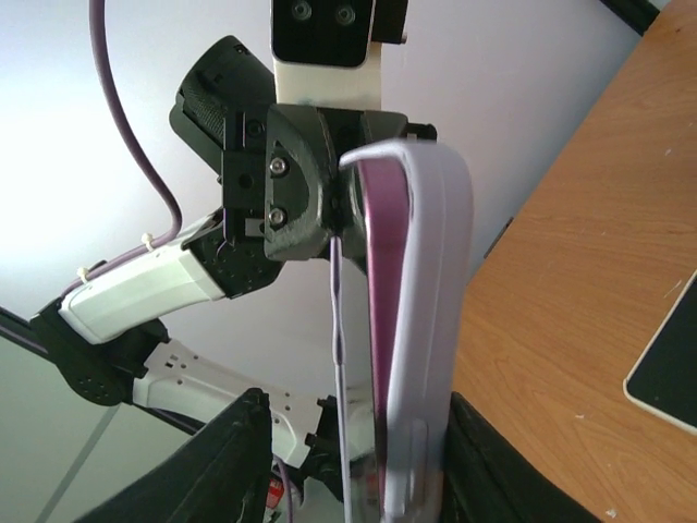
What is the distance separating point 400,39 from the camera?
0.186m

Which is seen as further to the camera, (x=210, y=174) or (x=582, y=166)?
(x=210, y=174)

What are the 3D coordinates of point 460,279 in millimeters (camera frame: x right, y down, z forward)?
(18, 3, 69)

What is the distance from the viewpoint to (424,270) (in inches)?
2.65

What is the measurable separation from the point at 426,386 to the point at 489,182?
74.4 cm

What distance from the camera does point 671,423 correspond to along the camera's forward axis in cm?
29.6

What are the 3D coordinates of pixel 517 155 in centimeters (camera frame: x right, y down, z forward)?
(30.2, -18.5, 75.3)

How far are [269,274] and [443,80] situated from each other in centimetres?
56.1

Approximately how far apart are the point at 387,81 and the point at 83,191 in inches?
21.13

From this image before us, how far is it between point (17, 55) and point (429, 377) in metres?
0.847

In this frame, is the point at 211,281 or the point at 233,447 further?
the point at 211,281

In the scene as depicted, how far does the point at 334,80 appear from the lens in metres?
0.186

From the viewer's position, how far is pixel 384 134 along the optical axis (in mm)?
166

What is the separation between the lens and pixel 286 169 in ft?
0.571

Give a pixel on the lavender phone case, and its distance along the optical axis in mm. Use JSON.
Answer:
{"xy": [429, 327], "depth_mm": 69}

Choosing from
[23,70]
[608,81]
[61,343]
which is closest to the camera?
[61,343]

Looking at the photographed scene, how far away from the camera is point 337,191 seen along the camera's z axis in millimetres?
124

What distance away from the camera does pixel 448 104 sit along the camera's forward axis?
72.8cm
